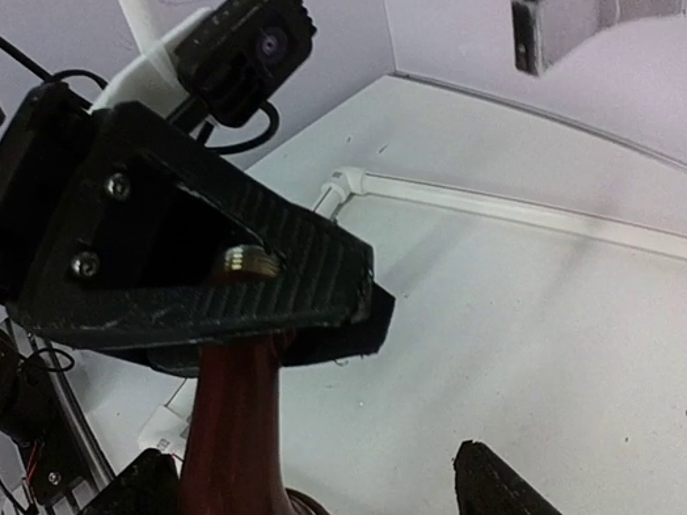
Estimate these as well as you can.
- Say the depth of the dark brown faucet located at (231, 442).
- 81 mm
- So how far away from us is the spot at (227, 287) in this picture?
- 87 mm
- Does the spot at (206, 110) sit beyond the 200 mm mark from the camera?
- Nope
- Compare the spot at (17, 271) with the spot at (622, 88): which one is closer to the camera?
- The spot at (17, 271)
